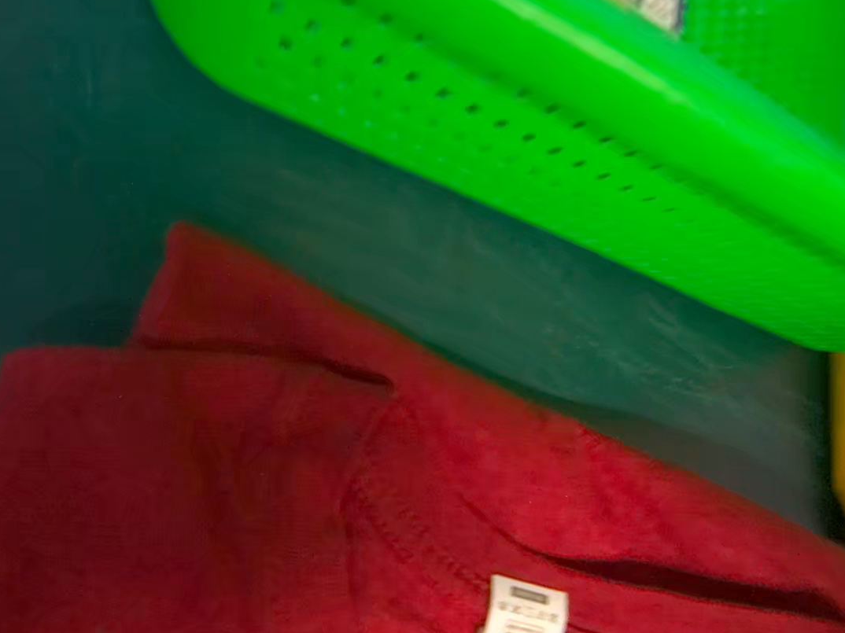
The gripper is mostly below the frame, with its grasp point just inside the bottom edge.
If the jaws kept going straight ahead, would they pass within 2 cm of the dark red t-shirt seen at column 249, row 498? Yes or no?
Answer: no
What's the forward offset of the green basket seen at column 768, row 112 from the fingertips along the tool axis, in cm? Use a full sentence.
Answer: The fingertips would draw level with the green basket seen at column 768, row 112 after a forward move of 4.5 cm.
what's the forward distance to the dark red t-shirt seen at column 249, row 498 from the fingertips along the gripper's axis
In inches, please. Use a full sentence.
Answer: Projected onto the approach axis, the distance from the fingertips to the dark red t-shirt seen at column 249, row 498 comes to 1.6 in.
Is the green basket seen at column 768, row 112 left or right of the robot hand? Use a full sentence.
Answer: Relative to the gripper, the green basket seen at column 768, row 112 is on the right.
